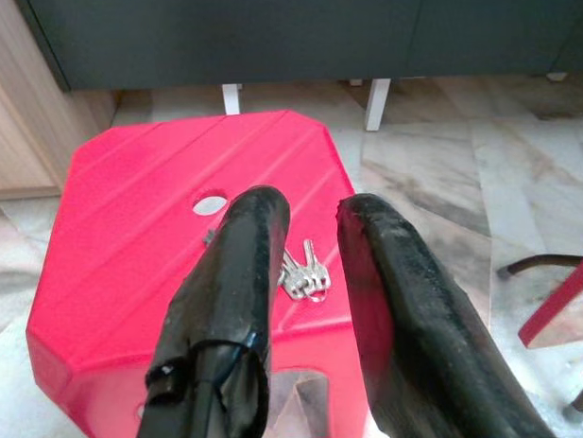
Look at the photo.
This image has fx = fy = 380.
whats closer to the camera point (342, 170) or point (554, 173)
[A] point (342, 170)
[B] point (554, 173)
A
whats closer to the camera point (495, 158) or point (37, 309)
[A] point (495, 158)
[B] point (37, 309)
B
whats closer to the camera point (188, 216) or point (492, 162)
[A] point (492, 162)
[B] point (188, 216)
B
